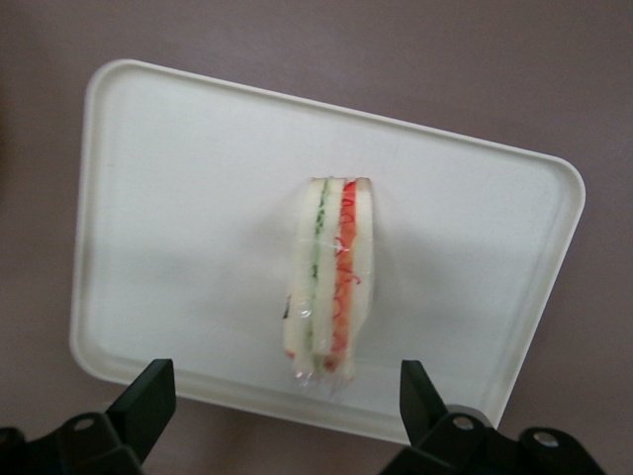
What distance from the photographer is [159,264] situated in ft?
1.05

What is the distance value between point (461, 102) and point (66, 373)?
41.1 centimetres

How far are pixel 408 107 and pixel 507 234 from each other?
12.7 cm

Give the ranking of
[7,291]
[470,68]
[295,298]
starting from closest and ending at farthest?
[295,298] < [470,68] < [7,291]

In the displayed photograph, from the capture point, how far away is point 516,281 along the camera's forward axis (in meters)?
0.31

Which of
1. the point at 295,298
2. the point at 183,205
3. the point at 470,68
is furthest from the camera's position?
the point at 183,205

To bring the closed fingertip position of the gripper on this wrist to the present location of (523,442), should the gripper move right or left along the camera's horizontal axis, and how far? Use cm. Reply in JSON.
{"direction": "right", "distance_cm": 6.3}

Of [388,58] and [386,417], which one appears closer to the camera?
[388,58]

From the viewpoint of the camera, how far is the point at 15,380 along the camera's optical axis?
1.161 ft

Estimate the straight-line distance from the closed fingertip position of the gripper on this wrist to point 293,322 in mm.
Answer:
89

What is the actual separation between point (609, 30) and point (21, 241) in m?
0.48

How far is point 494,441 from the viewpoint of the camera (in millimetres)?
102

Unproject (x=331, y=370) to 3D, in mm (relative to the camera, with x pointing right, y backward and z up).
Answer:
(8, -252, -84)

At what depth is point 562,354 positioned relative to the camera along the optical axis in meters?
0.33

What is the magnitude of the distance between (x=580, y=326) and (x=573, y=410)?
81mm

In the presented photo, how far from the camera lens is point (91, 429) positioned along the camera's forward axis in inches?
4.03

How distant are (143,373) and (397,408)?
0.884 feet

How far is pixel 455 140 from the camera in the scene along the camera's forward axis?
0.29m

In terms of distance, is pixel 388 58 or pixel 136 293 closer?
pixel 388 58

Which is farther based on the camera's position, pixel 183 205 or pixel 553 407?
pixel 553 407

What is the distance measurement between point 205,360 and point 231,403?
0.152 ft

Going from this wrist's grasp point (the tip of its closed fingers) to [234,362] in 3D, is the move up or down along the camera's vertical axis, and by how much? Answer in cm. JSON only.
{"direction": "down", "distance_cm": 5.4}

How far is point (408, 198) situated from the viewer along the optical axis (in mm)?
301

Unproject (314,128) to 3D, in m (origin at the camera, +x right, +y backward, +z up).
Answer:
(-0.004, -0.291, 0.087)

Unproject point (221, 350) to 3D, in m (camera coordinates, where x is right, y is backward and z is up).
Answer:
(-0.087, -0.338, -0.095)

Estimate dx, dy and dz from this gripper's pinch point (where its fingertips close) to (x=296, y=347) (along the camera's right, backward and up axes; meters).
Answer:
(-0.003, -0.089, -0.017)

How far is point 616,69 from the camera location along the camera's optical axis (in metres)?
0.27
